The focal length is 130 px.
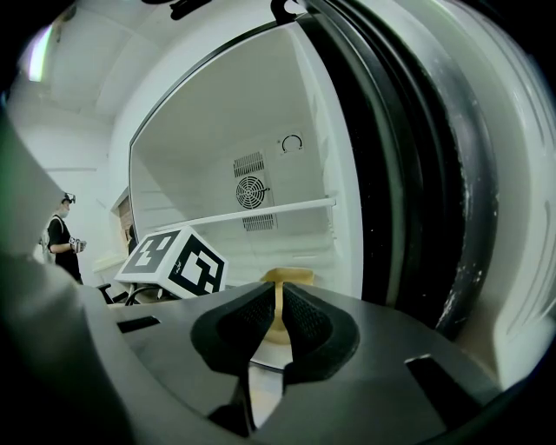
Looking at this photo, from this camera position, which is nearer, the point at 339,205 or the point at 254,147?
the point at 339,205

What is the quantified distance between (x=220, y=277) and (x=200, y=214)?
315 millimetres

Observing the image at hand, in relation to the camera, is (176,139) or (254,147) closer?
(176,139)

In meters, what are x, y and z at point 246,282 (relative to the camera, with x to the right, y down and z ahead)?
(-0.104, 0.199, 0.392)

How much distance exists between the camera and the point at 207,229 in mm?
397

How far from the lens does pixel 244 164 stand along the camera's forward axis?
33.0 centimetres

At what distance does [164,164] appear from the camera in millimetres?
264

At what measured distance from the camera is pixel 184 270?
9.7 cm

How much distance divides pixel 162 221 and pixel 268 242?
0.913 ft

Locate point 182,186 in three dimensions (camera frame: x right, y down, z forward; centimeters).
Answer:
(-27.3, -9.6, 32.0)

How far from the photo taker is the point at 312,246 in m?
0.32

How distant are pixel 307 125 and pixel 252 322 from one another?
35.1 cm

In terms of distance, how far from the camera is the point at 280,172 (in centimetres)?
30.4

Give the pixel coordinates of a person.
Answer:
(62, 230)

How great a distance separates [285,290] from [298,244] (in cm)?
23.4

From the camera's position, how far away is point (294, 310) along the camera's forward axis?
83mm

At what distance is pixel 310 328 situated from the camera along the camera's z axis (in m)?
0.07
